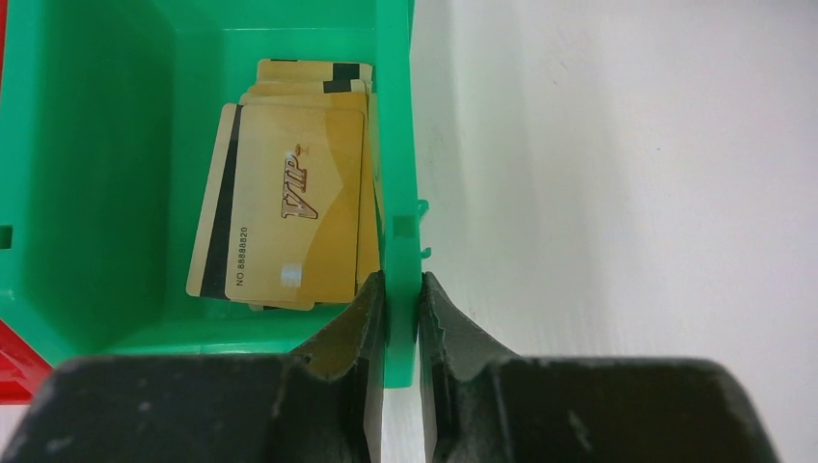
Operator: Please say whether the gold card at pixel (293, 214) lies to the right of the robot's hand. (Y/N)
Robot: N
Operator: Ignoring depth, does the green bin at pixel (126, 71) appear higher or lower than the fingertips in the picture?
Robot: higher
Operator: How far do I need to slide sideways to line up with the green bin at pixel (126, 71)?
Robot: left by 109 mm
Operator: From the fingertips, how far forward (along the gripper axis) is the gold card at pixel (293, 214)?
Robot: roughly 34 mm
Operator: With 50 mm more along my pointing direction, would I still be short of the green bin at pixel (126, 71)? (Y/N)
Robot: Y
